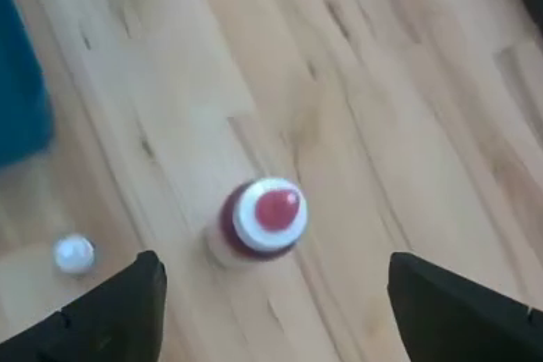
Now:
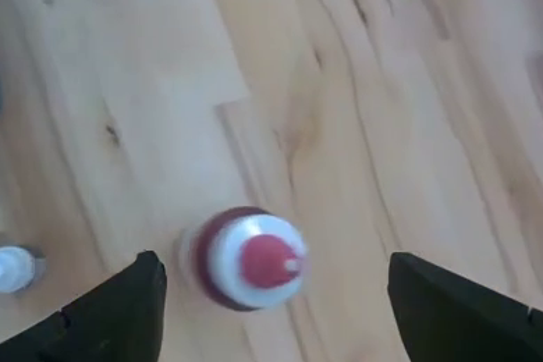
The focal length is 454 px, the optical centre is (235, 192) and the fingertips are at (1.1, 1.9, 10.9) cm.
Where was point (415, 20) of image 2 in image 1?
[390, 29]
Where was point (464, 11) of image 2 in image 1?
[432, 18]
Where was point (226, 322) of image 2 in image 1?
[253, 292]
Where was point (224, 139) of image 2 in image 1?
[238, 144]
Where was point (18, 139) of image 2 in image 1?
[73, 157]
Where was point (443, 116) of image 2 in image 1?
[425, 109]
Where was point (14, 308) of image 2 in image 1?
[76, 288]
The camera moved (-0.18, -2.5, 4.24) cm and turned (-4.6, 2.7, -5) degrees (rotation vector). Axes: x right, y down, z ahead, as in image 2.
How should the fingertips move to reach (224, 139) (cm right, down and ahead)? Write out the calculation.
In image 1: (238, 144)
Lens distortion: small
With the camera's turn undone = (238, 144) rotated by (4.6, -2.7, 5) degrees = (222, 106)
Shift in y = 106 − 139 = -33 px
Pixels from centre = 106 − 192 = -86 px
Depth = (focal length × move down − pixels from centre × move ahead) / shift = (454 × (-2.5) − (-86) × 4.24) / (-33) = (-1135 − (-364.64)) / (-33) = -770.36 / (-33) = 23.3 cm
Right of the camera = (x − centre x) × depth / focal length = (224 − 235) × 23.3 / 454 = -0.6 cm
Down from the camera = (y − centre y) × depth / focal length = (139 − 192) × 23.3 / 454 = -2.7 cm
Offset = (right, down, depth) − fingertips = (-0.6, -2.7, 23.3) − (1.1, 1.9, 10.9) = (-1.7, -4.6, 12.4) cm
Between the fingers? no
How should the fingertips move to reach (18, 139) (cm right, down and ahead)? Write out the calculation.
In image 1: (73, 157)
Lens distortion: small
With the camera's turn undone = (73, 157) rotated by (4.6, -2.7, 5) degrees = (52, 104)
Shift in y = 104 − 139 = -35 px
Pixels from centre = 104 − 192 = -88 px
Depth = (focal length × move down − pixels from centre × move ahead) / shift = (454 × (-2.5) − (-88) × 4.24) / (-35) = (-1135 − (-373.12)) / (-35) = -761.88 / (-35) = 21.8 cm
Right of the camera = (x − centre x) × depth / focal length = (18 − 235) × 21.8 / 454 = -10.4 cm
Down from the camera = (y − centre y) × depth / focal length = (139 − 192) × 21.8 / 454 = -2.5 cm
Offset = (right, down, depth) − fingertips = (-10.4, -2.5, 21.8) − (1.1, 1.9, 10.9) = (-11.5, -4.4, 10.9) cm
Between the fingers? no
